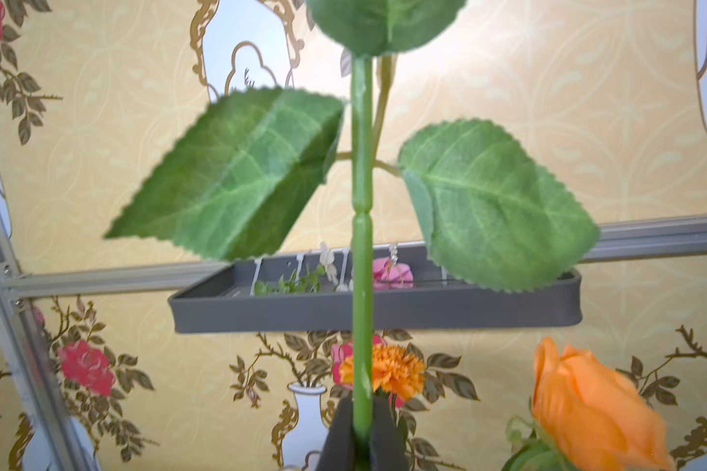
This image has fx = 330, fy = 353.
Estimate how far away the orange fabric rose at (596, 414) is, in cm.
17.4
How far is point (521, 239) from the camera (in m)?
0.069
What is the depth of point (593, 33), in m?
0.346
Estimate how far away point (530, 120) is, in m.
0.377
